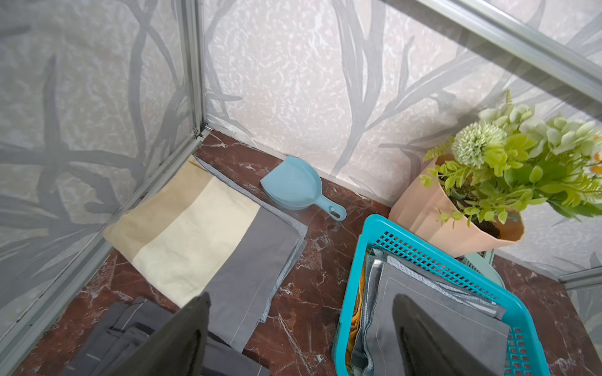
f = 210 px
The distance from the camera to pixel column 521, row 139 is 264 mm.
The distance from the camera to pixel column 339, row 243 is 473 mm.
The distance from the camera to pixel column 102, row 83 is 293 mm.
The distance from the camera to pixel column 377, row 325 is 349 mm.
